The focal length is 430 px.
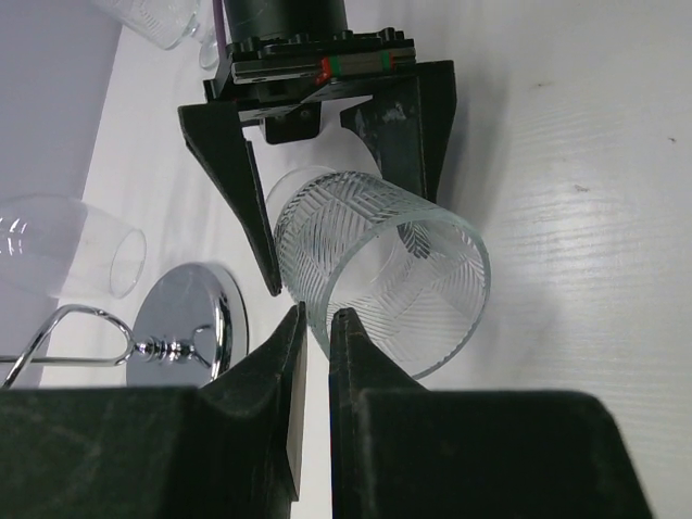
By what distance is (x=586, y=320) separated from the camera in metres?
0.18

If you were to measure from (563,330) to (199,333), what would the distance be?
0.25m

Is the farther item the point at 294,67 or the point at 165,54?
the point at 165,54

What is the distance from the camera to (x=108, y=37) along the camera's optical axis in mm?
668

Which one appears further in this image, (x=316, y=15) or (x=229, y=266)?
(x=229, y=266)

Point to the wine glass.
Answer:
(367, 271)

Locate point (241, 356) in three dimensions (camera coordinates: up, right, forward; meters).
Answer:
(-0.069, -0.074, 0.303)

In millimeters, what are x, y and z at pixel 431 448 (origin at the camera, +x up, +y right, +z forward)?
(-16, 7, 36)

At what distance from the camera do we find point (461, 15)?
256 mm

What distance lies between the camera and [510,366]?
0.629ft

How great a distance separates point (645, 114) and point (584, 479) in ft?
0.65

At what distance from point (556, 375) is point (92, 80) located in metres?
0.74

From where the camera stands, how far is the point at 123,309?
17.63 inches

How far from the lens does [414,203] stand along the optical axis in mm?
146

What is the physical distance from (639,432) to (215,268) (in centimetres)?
29.5

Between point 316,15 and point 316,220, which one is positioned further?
point 316,15

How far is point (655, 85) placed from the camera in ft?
0.59

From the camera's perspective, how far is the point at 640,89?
0.606 ft
